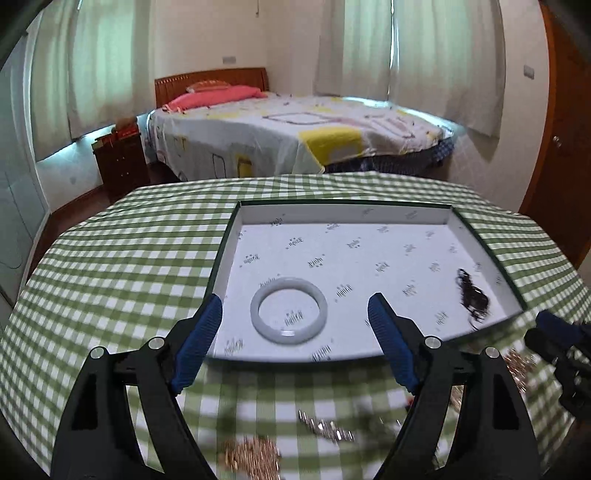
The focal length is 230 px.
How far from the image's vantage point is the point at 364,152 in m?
0.600

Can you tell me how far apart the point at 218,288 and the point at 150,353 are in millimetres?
141

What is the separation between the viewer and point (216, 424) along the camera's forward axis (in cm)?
11.7

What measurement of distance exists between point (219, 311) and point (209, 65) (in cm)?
272.3

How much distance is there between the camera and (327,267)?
0.249m

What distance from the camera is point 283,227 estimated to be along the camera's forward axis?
1.001 ft

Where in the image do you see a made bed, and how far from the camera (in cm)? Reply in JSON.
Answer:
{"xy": [296, 144], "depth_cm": 47.7}

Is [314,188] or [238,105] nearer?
[314,188]

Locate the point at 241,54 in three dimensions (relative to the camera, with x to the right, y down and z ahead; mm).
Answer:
(-643, -2152, 1956)

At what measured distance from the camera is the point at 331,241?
0.282m

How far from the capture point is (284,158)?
511 millimetres

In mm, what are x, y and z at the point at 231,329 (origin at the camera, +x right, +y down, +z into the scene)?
(-57, 80, 185)

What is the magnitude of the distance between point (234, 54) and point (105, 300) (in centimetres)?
282.9

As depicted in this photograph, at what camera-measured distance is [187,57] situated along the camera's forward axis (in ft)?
5.240

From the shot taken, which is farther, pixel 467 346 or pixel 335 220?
pixel 335 220

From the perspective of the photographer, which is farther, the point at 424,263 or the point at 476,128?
the point at 476,128

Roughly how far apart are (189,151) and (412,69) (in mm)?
1580

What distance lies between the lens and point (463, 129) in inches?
45.53
